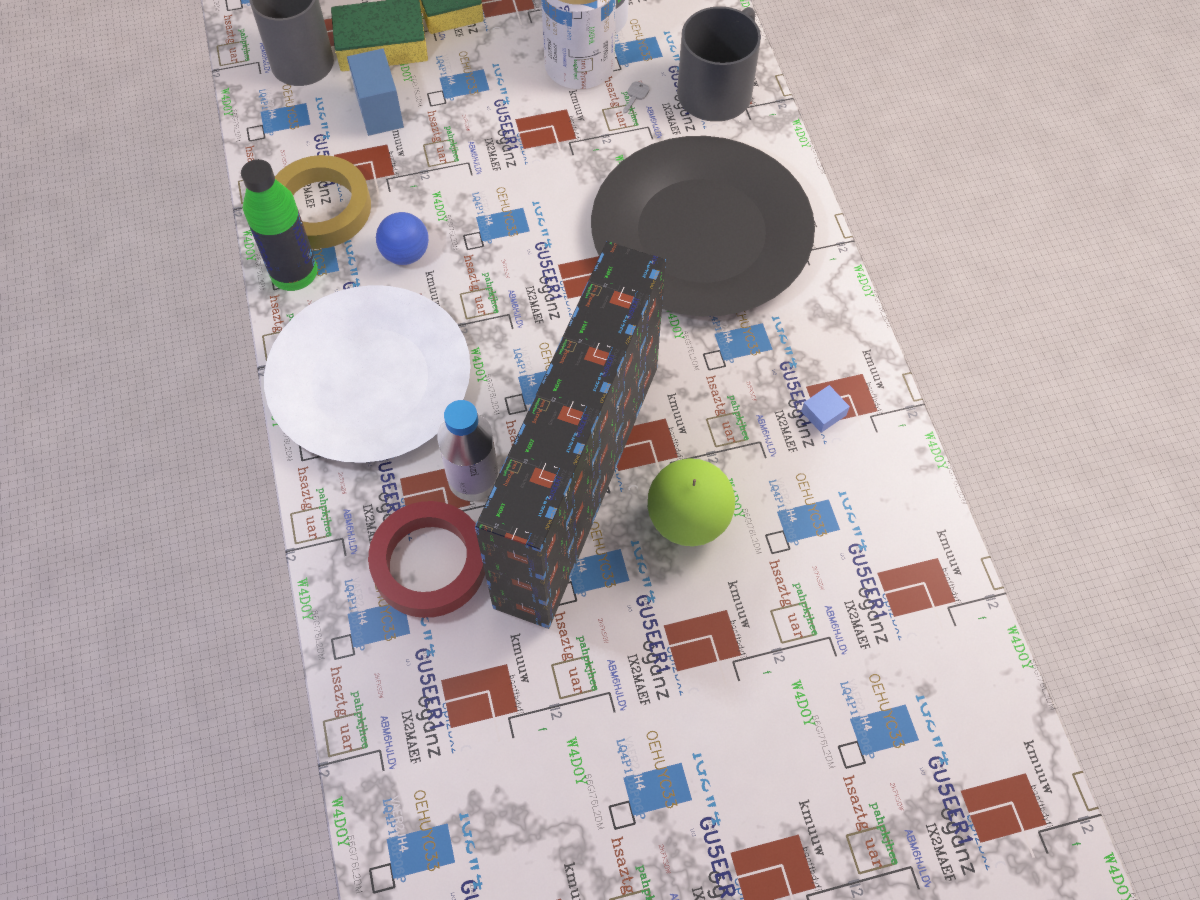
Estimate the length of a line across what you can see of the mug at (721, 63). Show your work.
Physical size: about 8.6 cm
Edges: (679, 60), (756, 66)
Size in the image = sqrt((756 - 679)^2 + (66 - 60)^2) = 77 px
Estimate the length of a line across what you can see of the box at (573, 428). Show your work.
Physical size: about 35.4 cm
Edges: (498, 610), (646, 253)
Size in the image = sqrt((646 - 498)^2 + (610 - 253)^2) = 386 px
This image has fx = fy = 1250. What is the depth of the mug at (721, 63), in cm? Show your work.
Depth = focal length * physical size / size in the image = 1250 * 8.6 / 77 = 139.6 cm
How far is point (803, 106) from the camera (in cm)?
232.5
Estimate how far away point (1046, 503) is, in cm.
195.5
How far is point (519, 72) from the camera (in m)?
1.484
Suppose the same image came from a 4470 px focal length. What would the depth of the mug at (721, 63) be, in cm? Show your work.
Depth = focal length * physical size / size in the image = 4470 * 8.6 / 77 = 499.2 cm
